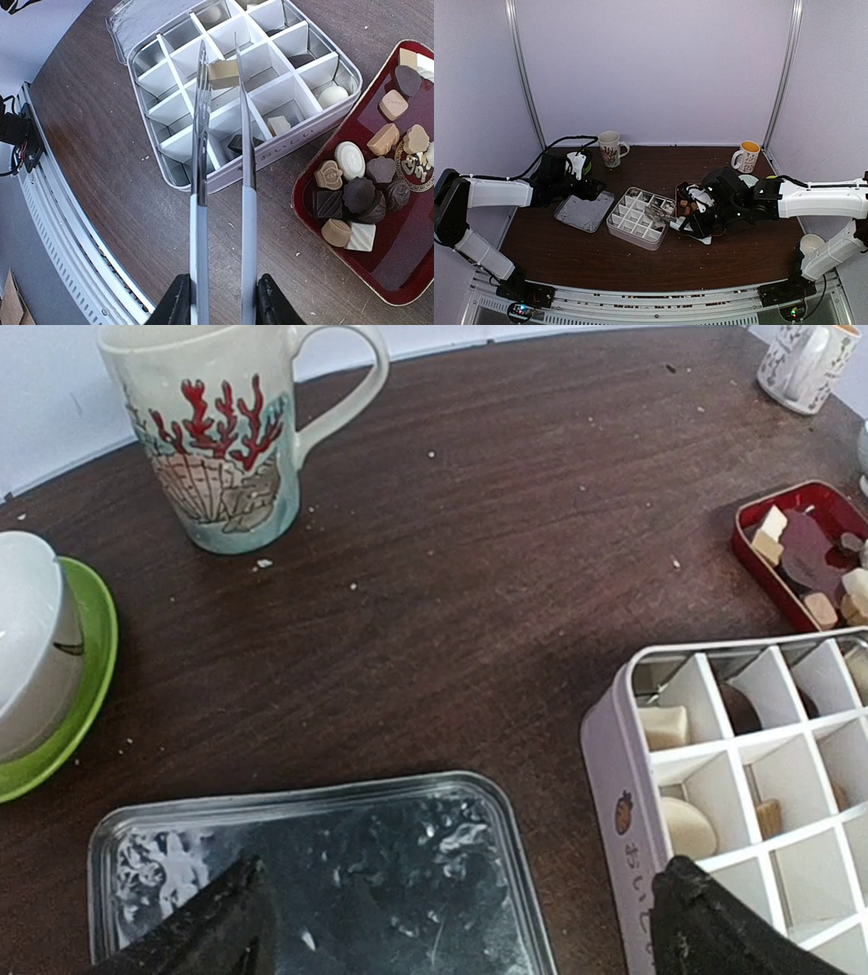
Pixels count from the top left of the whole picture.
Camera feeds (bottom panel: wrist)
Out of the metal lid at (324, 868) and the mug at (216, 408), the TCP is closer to the metal lid.
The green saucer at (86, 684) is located 0.213 metres from the end effector's fingertips.
